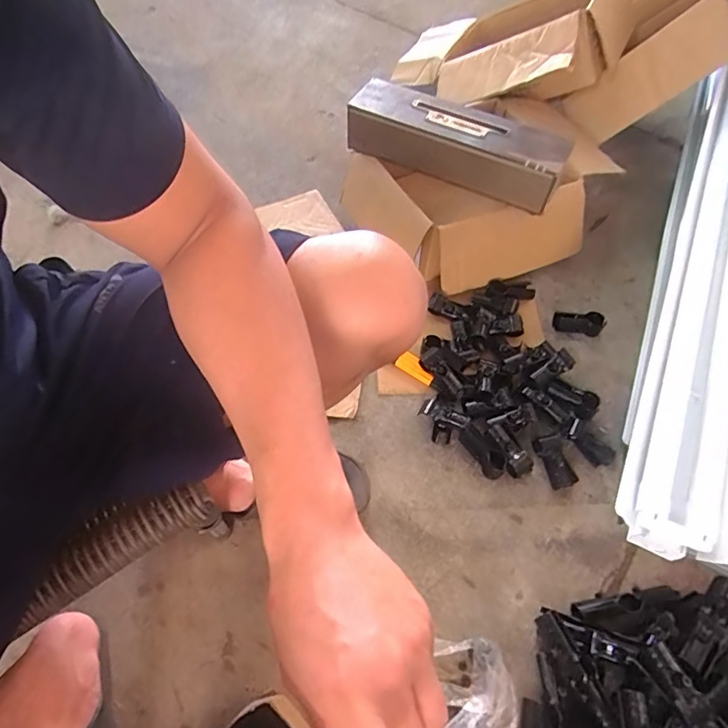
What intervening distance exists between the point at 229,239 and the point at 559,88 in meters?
0.97

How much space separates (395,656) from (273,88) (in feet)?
4.75

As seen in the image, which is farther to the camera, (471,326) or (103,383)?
(471,326)

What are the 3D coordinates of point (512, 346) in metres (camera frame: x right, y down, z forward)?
(0.255, -0.030, 0.838)

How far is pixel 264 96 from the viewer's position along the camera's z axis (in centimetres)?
132.1

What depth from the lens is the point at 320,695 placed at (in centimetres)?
23.7

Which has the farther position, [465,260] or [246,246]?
[465,260]

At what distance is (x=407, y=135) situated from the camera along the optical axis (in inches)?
33.93

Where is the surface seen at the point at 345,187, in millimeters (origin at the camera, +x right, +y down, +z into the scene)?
(-38, -369, 1017)

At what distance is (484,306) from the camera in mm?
868

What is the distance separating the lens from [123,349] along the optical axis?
0.42m

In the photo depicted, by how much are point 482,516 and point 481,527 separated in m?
0.02

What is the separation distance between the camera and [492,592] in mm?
651

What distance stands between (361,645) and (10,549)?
322 millimetres

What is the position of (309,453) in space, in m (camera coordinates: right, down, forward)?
(-0.034, 0.057, 0.309)

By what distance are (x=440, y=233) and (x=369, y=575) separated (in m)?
0.66

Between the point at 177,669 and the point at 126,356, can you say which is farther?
the point at 177,669

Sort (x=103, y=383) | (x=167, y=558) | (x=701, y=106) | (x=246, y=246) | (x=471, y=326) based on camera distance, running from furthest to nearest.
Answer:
(x=701, y=106)
(x=471, y=326)
(x=167, y=558)
(x=103, y=383)
(x=246, y=246)

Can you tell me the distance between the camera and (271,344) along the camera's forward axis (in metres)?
0.32

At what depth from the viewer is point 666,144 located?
1204 millimetres

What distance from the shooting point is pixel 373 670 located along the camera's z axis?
23.8cm

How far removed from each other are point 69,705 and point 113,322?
387 mm

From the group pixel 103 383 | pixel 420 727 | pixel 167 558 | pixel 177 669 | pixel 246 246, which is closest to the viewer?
pixel 420 727
